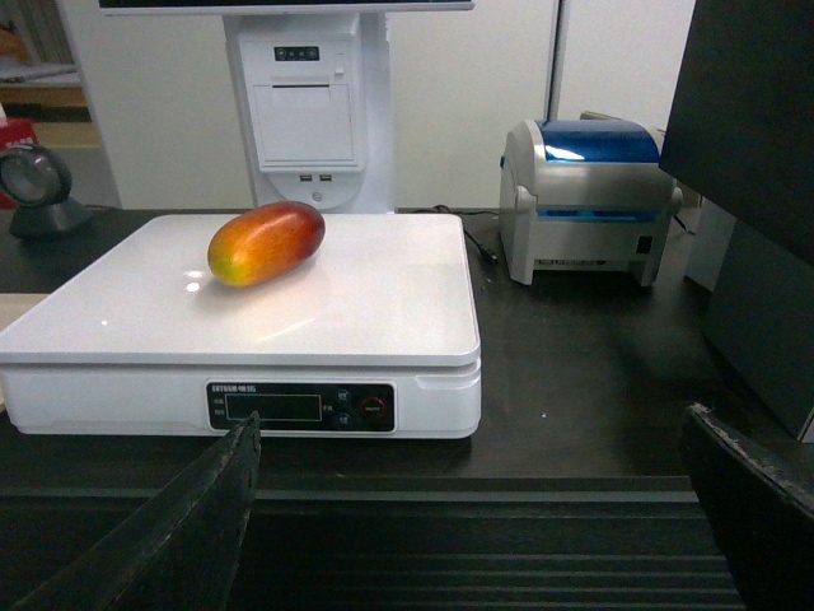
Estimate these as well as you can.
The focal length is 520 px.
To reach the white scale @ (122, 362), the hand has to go left.
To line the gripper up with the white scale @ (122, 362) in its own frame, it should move 8.6 inches to the left and 5.4 inches down.
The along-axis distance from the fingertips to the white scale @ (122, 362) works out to 8.6 inches.
